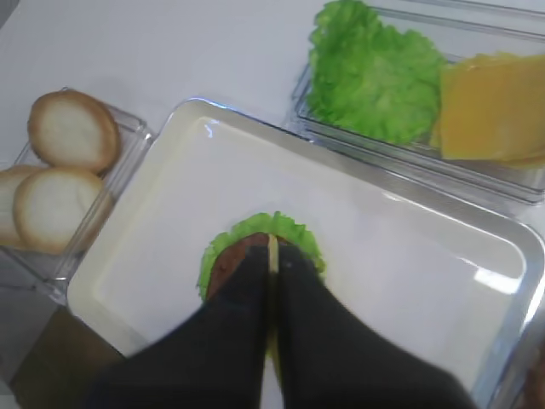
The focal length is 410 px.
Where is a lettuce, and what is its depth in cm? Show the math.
Position in the image: (375, 72)
Edges: (310, 52), (439, 91)
Size in pixels = √((439 - 310)² + (91 - 52)²) = 135 px
Physical size ≈ 11.5 cm
Depth = focal length × physical size / size in pixels = 410 × 11.5 / 135 = 34.9 cm
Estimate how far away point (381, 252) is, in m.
0.352
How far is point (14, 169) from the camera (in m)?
0.448
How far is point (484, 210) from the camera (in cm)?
32.0
